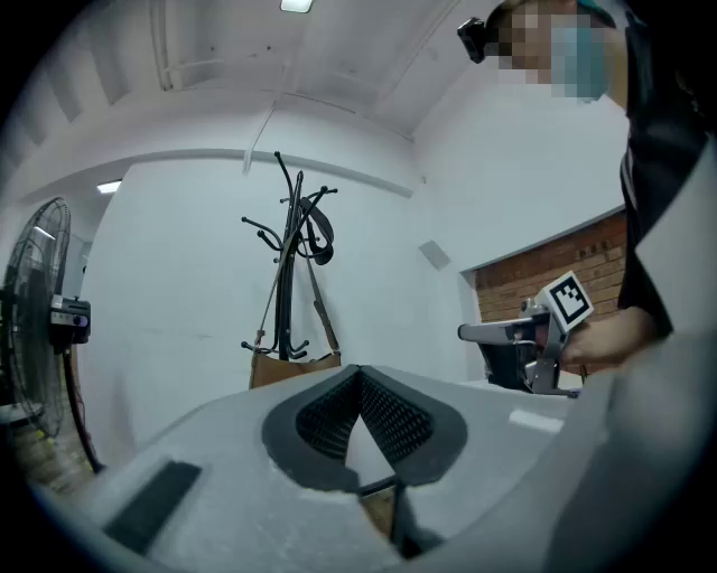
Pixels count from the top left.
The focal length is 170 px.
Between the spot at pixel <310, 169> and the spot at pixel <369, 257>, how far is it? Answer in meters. 0.749m
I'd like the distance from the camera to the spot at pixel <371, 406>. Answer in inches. 3.3in
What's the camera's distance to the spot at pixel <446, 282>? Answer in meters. 1.180m
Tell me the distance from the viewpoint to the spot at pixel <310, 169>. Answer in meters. 1.016m
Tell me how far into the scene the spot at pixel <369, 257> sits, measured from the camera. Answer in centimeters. 102.7cm
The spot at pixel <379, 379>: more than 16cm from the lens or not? No
